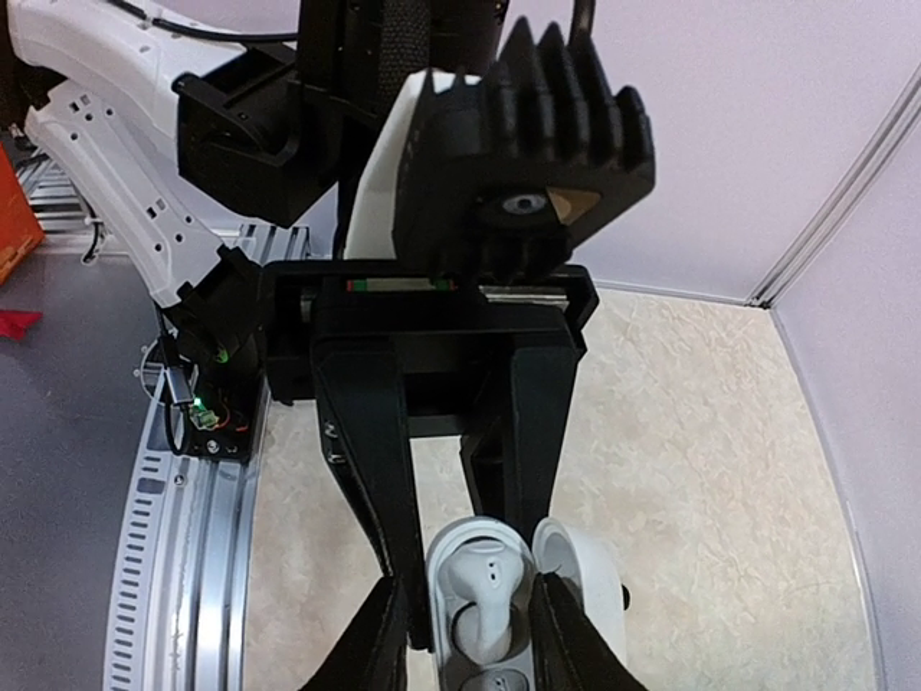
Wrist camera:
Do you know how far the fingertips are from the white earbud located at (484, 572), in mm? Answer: Looks like 6 mm.
